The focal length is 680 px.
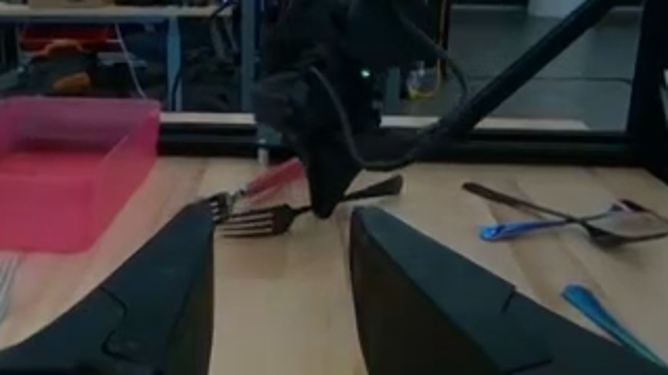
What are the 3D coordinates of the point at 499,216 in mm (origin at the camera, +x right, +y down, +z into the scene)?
(145, 24, 640)

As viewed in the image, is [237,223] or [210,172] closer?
[237,223]

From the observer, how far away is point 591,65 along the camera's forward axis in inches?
193.03

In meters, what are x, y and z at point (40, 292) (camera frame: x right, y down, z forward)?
(-0.214, 0.077, 0.478)

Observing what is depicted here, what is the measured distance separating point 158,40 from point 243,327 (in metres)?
2.97

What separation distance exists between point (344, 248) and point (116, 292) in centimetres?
50.2

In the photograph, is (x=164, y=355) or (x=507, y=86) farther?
(x=507, y=86)

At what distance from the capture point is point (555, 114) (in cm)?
382.6

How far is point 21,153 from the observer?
733mm

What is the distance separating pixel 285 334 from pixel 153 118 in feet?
1.14

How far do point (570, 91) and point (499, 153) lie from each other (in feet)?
12.64

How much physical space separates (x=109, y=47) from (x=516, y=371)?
132.95 inches

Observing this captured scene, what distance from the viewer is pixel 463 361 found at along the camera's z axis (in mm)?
73

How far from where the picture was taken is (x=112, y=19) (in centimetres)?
254.0

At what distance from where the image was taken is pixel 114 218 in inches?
23.50

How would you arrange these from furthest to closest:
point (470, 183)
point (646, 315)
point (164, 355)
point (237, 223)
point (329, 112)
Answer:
point (470, 183) → point (237, 223) → point (329, 112) → point (646, 315) → point (164, 355)

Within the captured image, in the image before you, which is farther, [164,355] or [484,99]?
[484,99]

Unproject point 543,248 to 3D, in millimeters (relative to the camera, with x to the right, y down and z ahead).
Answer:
(167, 47, 587)

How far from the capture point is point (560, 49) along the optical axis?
72.7 centimetres

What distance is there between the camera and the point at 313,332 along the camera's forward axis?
456 millimetres

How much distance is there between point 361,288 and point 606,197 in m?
0.65

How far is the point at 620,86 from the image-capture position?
444.6cm

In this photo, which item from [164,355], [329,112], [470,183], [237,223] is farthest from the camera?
[470,183]
